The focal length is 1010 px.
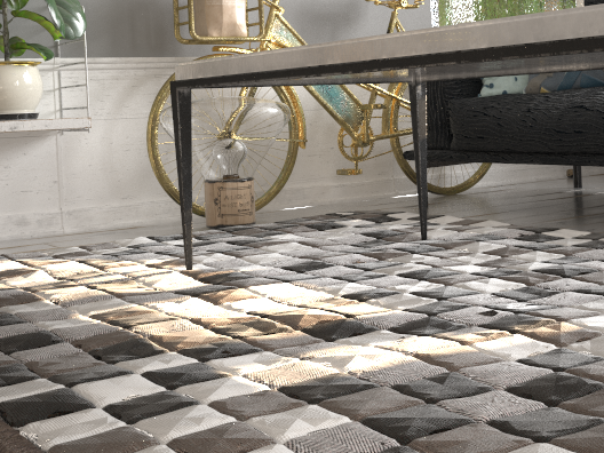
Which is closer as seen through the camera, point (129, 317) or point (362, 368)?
point (362, 368)

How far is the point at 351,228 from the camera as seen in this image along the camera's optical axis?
122 inches

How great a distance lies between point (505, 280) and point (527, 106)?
1.27 m

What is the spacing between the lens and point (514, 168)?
15.1ft

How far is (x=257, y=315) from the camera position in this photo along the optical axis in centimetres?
188

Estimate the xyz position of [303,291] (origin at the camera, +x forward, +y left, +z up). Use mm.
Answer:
(2092, -5, -130)

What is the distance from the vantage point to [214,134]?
323cm

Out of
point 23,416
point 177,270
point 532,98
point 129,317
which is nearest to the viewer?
point 23,416

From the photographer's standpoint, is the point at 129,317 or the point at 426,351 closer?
the point at 426,351

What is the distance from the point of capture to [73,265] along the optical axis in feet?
8.60

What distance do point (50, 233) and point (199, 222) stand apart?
500mm

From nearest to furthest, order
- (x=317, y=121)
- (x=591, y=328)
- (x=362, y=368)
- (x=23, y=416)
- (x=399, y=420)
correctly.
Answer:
1. (x=399, y=420)
2. (x=23, y=416)
3. (x=362, y=368)
4. (x=591, y=328)
5. (x=317, y=121)

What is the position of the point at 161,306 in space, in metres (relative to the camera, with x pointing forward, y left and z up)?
(2.02, 0.27, -0.15)

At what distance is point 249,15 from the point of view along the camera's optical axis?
3876 millimetres

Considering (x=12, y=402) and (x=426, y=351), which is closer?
(x=12, y=402)

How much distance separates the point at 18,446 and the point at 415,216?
2.17 metres

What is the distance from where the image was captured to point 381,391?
1.31 metres

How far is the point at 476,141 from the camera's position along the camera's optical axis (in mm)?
3344

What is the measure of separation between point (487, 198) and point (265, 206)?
2.85 ft

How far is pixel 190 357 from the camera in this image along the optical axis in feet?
5.22

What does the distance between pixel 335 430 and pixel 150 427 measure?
227mm

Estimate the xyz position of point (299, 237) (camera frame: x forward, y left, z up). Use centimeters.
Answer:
(295, 1, -3)

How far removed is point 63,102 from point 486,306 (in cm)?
215
